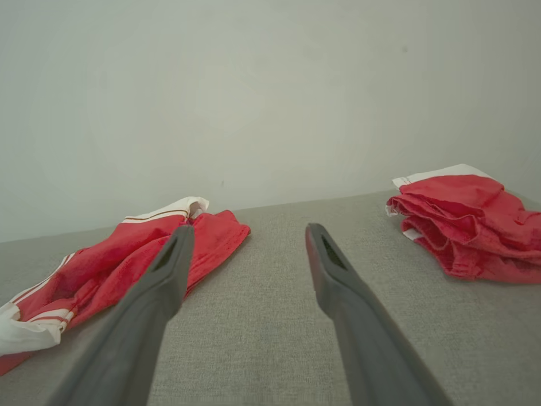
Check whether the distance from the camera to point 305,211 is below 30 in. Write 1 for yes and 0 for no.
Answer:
1
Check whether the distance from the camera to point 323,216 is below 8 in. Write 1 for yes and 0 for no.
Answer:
0
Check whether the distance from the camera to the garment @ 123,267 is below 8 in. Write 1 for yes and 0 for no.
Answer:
0
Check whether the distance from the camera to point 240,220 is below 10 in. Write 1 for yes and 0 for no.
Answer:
0
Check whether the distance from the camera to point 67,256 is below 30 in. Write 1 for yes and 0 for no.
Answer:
1
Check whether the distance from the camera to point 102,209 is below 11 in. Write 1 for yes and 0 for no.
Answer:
0
